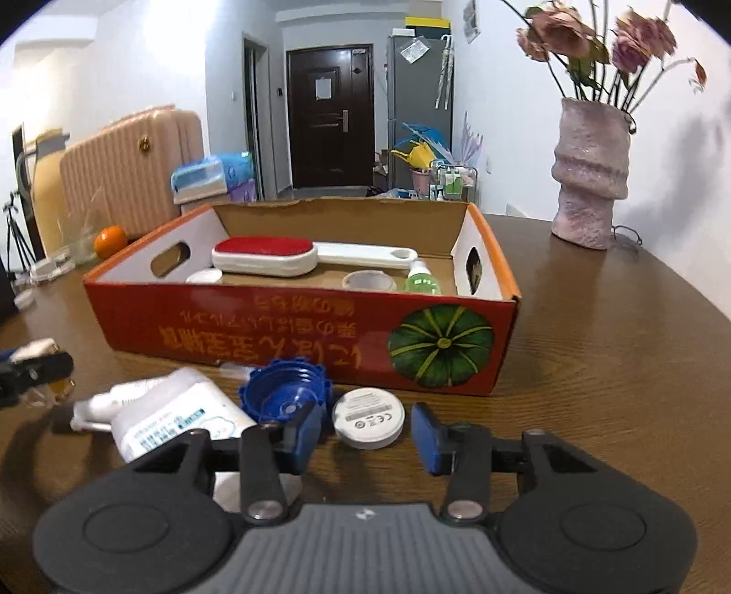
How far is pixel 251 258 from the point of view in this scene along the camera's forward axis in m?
0.337

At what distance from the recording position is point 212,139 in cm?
227.0

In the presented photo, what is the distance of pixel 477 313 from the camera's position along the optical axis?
0.555 ft

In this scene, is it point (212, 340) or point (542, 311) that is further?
point (542, 311)

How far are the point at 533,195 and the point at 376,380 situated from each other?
1.203 metres

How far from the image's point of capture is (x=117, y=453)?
15.9 centimetres

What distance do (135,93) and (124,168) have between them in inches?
108.97

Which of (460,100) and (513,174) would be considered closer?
(513,174)

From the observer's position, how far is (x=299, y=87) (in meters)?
3.695

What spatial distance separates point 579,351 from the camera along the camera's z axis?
9.40 inches

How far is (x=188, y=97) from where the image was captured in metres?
1.960

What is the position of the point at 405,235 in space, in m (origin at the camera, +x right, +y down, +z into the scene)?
(0.044, -0.107, 0.376)

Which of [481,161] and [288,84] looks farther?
[288,84]

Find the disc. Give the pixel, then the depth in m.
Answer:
(370, 417), 0.167 m

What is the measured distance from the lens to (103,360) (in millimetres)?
235

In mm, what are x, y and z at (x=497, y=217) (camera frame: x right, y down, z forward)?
(238, -205, 565)

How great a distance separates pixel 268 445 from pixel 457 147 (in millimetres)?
2746

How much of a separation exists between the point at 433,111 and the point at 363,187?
2.131 metres
